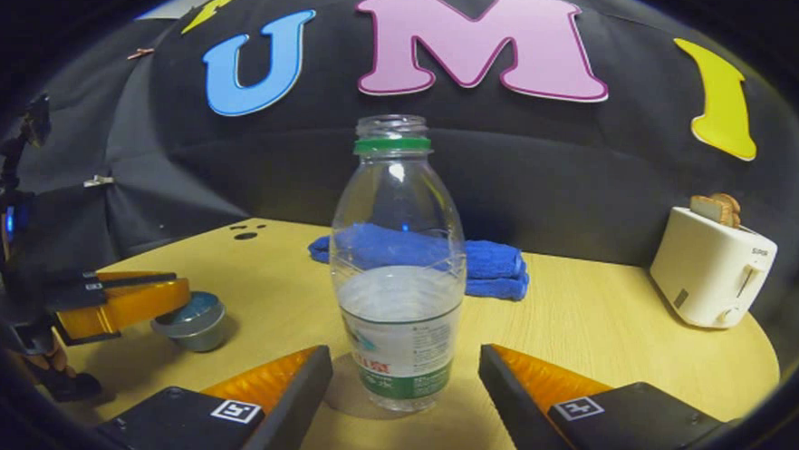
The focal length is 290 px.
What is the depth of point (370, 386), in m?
0.165
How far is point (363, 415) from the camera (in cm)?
17.6
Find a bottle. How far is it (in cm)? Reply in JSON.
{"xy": [396, 234], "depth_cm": 12.1}
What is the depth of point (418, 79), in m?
0.360
